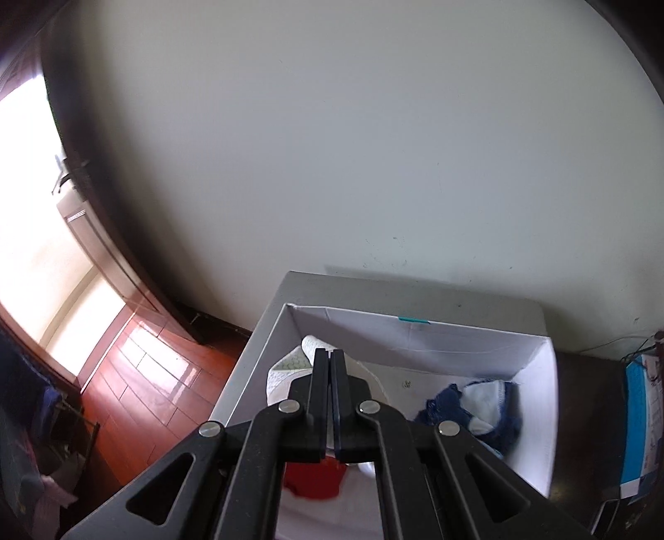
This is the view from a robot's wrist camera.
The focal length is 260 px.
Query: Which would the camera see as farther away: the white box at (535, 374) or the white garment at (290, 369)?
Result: The white box
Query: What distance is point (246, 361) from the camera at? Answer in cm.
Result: About 36.5 cm
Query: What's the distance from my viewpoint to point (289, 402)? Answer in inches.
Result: About 3.1 in
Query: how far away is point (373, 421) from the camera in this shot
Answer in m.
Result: About 0.072 m
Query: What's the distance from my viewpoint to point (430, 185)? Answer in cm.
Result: About 31.2 cm
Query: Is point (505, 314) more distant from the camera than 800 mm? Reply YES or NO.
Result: NO
